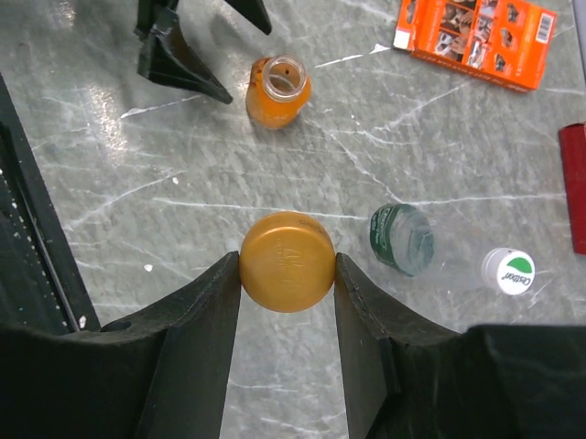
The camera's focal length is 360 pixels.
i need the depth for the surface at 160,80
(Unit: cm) 32.8 centimetres
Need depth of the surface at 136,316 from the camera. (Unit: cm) 8.3 centimetres
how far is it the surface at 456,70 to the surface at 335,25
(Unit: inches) 6.7 inches
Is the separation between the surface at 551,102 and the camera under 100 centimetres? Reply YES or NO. YES
